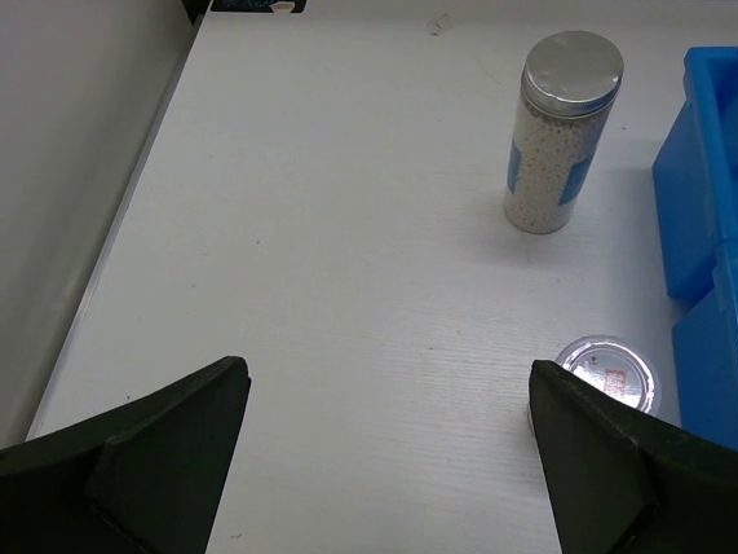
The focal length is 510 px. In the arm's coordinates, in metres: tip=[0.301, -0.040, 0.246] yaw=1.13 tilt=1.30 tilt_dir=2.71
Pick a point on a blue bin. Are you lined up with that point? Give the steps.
Blue bin: pixel (711, 185)
Spot straight below the gripper: (414, 468)
Offset right in the picture ~ 0.186 m
Offset up in the picture ~ 0.149 m
Picture right, in the arm's axes = (cos(yaw), sin(yaw)) = (cos(1.13), sin(1.13)) = (0.427, 0.904)
Picture up, in the arm's axes = (-sin(yaw), cos(yaw)) = (-0.904, 0.427)
Move = offset right * picture right + offset up * picture up = 0.186 * (0.427, 0.904) + 0.149 * (-0.904, 0.427) = (-0.055, 0.232) m
New position = tip + move = (0.301, -0.040) + (-0.055, 0.232) = (0.246, 0.192) m
Distance to move = sqrt((-0.055)**2 + 0.232**2) = 0.238 m
Lined up (within 0.02 m)? 0.238 >= 0.02, so no
